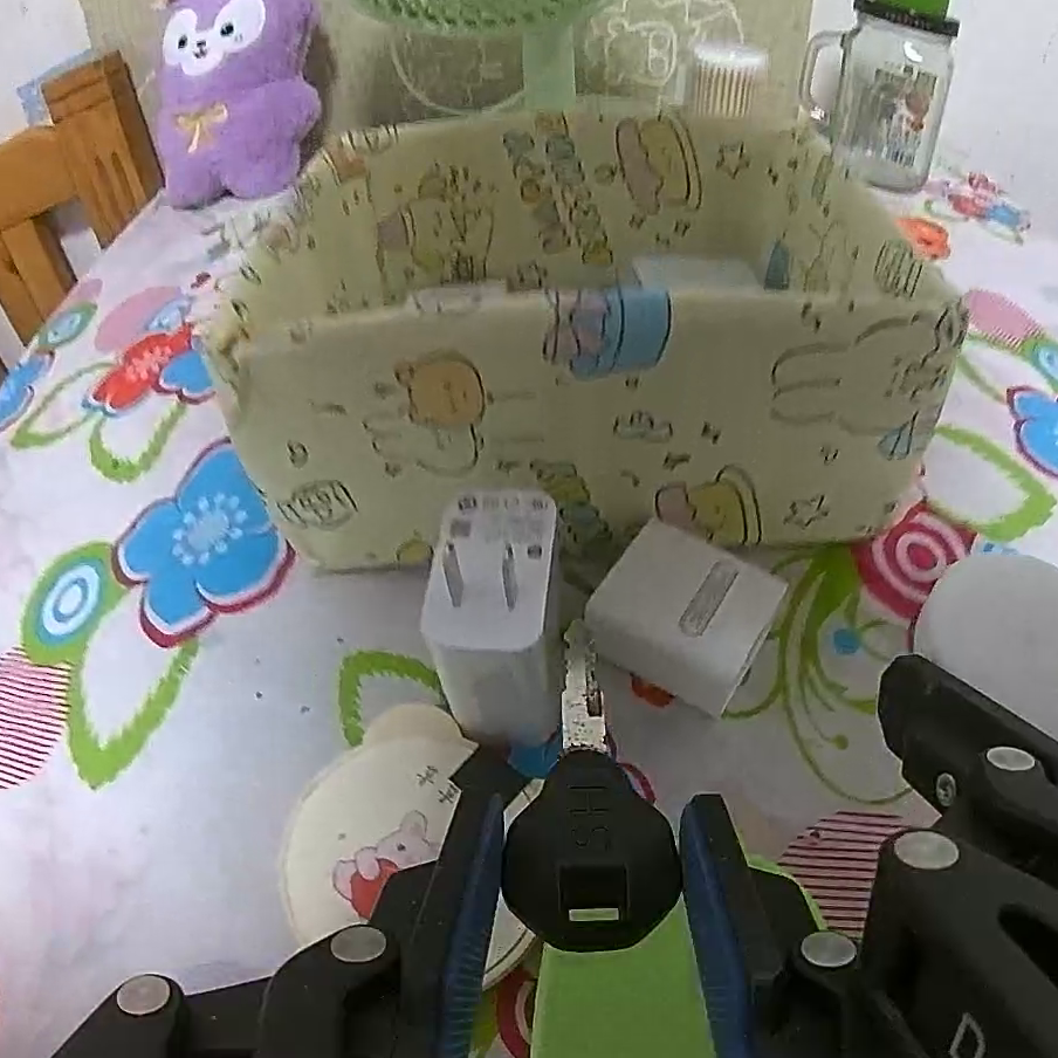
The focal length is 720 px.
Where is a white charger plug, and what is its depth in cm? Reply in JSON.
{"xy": [488, 616], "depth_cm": 15.9}
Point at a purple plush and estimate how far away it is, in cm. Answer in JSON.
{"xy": [240, 104], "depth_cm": 36.1}
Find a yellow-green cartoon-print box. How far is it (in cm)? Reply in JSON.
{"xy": [442, 321], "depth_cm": 14.7}
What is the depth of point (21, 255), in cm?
47.4
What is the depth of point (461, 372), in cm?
15.5
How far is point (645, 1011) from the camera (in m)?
0.153
